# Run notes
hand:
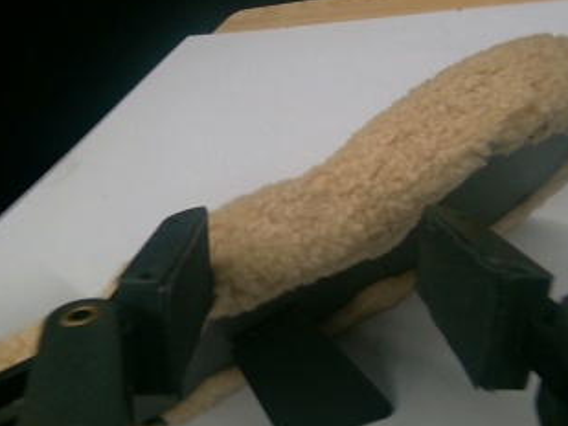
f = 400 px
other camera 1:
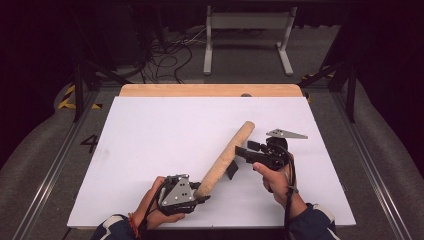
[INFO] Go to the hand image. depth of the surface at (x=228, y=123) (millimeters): 390
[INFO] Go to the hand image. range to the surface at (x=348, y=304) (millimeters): 205
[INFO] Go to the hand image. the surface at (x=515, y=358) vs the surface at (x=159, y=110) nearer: surface at (x=515, y=358)
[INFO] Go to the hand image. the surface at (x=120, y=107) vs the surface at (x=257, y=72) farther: surface at (x=120, y=107)
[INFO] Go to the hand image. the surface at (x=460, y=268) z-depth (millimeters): 80
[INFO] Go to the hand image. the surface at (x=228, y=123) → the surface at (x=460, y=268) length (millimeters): 338
